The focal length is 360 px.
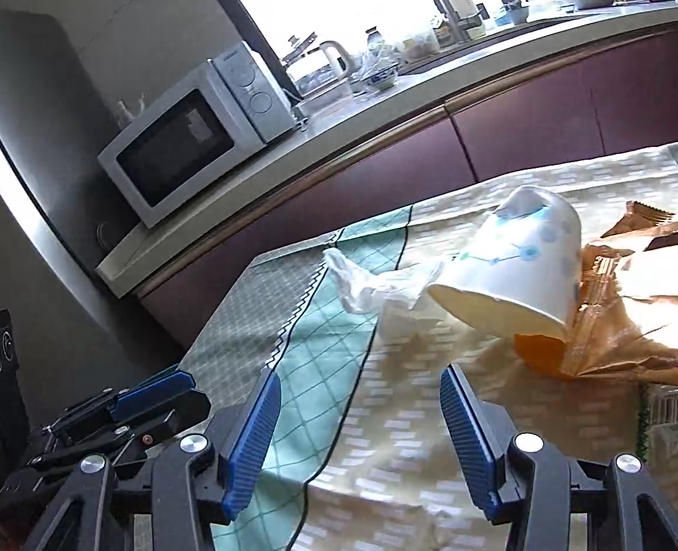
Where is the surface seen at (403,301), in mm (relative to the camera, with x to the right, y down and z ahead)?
(40, 16, 219)

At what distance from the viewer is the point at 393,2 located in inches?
38.78

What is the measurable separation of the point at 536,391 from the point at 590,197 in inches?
7.22

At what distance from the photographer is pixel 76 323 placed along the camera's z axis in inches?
23.61

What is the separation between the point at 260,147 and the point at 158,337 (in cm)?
50.1

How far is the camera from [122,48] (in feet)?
2.855

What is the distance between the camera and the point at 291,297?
14.35 inches

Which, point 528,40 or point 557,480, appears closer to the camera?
point 557,480

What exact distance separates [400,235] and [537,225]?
0.186 meters

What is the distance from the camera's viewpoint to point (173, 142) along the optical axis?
2.427 feet

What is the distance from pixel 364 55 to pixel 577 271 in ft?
3.586

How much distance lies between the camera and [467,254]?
7.62 inches

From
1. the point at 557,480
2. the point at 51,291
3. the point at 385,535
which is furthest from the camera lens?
the point at 51,291

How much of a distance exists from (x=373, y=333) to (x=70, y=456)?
0.711 feet

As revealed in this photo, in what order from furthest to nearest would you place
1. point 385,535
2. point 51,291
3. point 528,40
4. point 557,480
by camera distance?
point 51,291 → point 528,40 → point 385,535 → point 557,480

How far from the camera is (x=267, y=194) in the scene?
24.72 inches

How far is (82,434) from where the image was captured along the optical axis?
6.62 inches

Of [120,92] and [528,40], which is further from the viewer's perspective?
[120,92]

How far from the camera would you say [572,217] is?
0.165m

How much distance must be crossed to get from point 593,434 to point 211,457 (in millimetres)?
158

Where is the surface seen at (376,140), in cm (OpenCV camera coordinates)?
(6.3, -23.6, 59.2)

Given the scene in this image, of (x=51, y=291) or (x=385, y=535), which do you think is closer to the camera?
(x=385, y=535)

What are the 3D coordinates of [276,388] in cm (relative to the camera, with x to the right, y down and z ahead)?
(-2.1, 3.8, 11.5)
